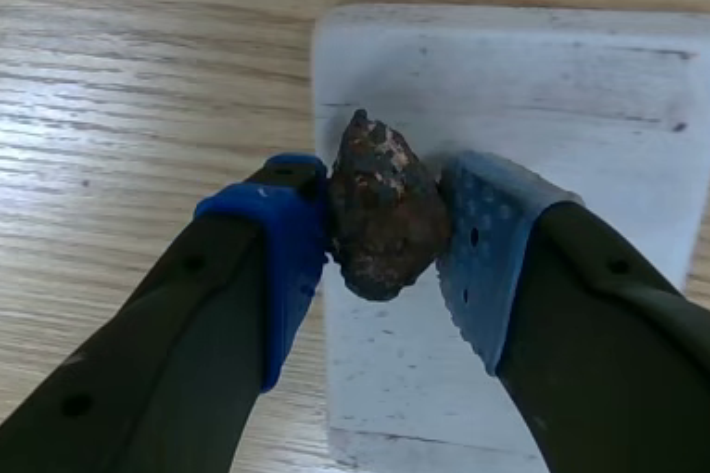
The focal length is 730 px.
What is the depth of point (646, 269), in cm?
9.8
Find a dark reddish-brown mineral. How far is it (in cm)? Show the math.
Position in the image: (392, 223)
Edge pixels: (330, 207), (443, 200)
Span in pixels = √((443 - 330)² + (207 - 200)²) = 113 px
True span ≈ 2.0 cm
Distance = focal length · true span / span in pixels = 730 · 2.0 / 113 = 12.9 cm
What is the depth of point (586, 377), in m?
0.099
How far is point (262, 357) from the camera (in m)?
0.119
